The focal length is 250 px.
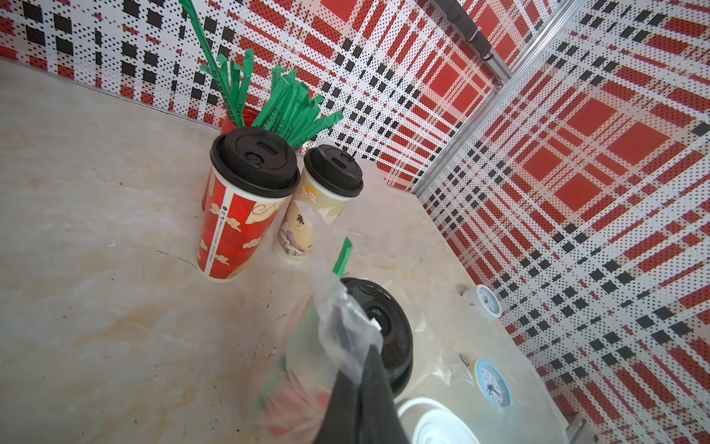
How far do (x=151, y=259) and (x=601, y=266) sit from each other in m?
0.86

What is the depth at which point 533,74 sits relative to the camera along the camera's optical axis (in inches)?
29.33

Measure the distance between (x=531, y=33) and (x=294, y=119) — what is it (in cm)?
77.1

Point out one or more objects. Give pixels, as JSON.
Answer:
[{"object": "bag", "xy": [338, 319]}]

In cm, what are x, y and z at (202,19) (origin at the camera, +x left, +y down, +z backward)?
(28.8, -34.6, -46.0)

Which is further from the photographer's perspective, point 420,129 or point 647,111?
point 420,129

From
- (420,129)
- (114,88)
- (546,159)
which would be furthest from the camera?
(420,129)

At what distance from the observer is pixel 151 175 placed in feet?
1.25

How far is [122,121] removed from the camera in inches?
16.58

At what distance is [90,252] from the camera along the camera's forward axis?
10.80 inches

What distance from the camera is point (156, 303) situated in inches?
10.83

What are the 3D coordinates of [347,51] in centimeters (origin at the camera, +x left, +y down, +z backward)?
(2.6, -37.0, -58.6)

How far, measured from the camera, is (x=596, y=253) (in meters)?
0.59

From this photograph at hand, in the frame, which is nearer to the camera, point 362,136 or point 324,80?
point 324,80

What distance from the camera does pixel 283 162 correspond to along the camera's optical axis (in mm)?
258

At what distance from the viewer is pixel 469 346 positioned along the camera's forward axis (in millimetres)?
520

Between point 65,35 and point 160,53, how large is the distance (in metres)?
0.13

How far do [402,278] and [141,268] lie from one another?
0.44m
